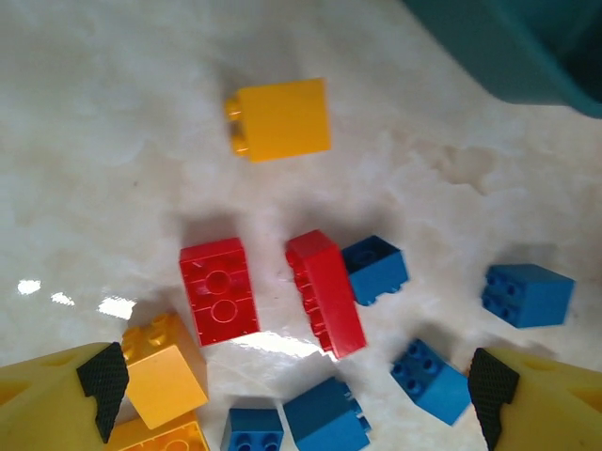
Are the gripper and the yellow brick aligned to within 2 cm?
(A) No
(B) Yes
(A) No
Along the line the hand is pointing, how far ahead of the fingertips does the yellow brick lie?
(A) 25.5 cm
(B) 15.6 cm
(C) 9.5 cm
(C) 9.5 cm
